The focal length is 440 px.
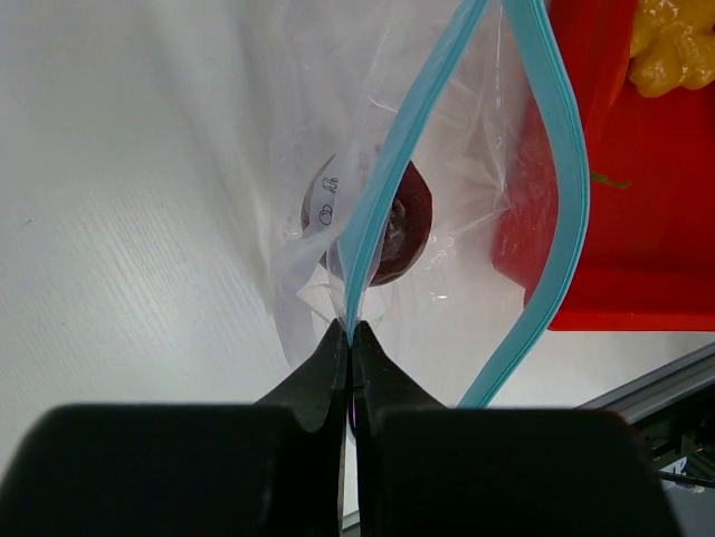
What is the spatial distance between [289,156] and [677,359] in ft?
1.374

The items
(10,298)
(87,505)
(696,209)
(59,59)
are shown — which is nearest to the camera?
(87,505)

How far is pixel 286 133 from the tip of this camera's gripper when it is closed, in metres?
0.150

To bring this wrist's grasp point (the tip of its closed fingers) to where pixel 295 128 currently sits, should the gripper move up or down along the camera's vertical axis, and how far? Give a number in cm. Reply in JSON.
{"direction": "up", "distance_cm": 10.4}

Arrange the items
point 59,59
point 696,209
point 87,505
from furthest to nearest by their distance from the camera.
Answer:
point 696,209 → point 59,59 → point 87,505

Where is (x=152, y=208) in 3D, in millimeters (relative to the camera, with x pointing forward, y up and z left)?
(245, 36, 117)

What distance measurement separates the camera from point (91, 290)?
0.249 meters

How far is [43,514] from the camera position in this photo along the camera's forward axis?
0.092ft

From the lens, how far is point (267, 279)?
277 millimetres

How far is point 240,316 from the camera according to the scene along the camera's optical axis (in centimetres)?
28.0

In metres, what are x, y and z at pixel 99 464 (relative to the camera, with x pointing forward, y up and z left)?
(0.030, -0.013, 0.018)

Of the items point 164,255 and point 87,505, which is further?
point 164,255

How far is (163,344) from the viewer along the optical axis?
0.271 metres

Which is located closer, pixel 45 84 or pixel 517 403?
pixel 45 84

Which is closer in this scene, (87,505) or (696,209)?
(87,505)

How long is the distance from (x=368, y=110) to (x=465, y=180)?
0.083 meters

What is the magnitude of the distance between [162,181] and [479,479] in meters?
0.251

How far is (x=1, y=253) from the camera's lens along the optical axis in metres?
0.230

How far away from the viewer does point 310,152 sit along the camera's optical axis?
260 mm

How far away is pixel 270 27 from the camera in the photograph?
9.21 inches

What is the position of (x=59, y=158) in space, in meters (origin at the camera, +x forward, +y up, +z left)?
(0.224, 0.060, 0.156)

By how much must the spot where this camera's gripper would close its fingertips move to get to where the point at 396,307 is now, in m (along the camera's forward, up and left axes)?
(0.162, -0.005, -0.028)

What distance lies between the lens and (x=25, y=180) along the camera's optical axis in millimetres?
223

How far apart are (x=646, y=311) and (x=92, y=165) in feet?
1.126

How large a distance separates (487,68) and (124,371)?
0.978 ft

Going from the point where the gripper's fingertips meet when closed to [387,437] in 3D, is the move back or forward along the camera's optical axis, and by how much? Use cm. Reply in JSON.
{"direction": "back", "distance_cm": 11.3}

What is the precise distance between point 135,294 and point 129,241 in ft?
0.107
